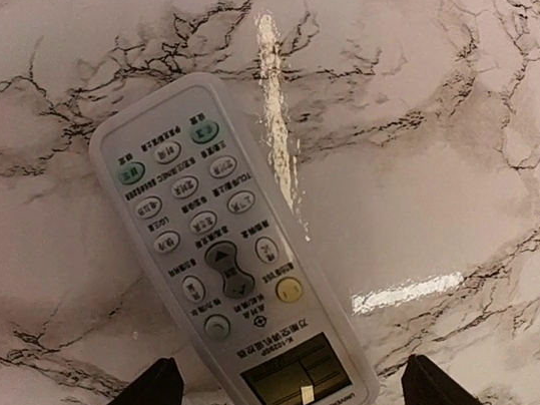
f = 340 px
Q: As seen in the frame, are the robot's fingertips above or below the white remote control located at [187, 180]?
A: Below.
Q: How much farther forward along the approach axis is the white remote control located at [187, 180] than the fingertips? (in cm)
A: 3.1 cm.
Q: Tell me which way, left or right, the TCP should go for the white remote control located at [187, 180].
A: Left.
